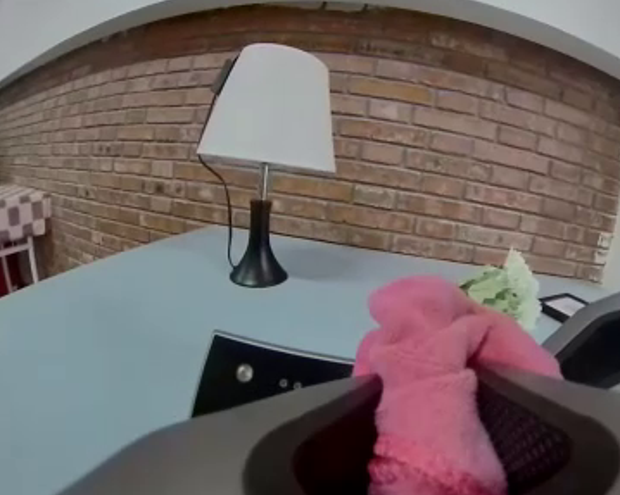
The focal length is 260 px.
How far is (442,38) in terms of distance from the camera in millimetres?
520

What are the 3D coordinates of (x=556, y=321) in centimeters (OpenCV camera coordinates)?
(40.7, 13.6, 30.0)

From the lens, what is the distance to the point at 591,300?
0.364 metres

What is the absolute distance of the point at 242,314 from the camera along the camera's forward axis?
0.360 metres

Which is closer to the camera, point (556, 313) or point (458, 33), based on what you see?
point (556, 313)

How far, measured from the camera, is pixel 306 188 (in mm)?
730

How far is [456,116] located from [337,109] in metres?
0.319

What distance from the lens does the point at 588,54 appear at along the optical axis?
1.017 ft

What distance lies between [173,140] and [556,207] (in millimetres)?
1200

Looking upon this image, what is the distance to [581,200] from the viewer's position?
18.25 inches

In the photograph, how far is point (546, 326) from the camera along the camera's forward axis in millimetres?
294

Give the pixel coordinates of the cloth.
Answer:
(442,390)

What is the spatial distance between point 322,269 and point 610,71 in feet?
3.110

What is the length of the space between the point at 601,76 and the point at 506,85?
1.130 feet

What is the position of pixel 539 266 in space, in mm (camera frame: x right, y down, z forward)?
(640, 59, 546)

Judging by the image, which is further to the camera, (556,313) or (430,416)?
(556,313)

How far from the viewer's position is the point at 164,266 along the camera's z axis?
1.628ft

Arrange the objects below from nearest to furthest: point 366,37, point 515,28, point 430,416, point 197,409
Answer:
1. point 430,416
2. point 197,409
3. point 515,28
4. point 366,37
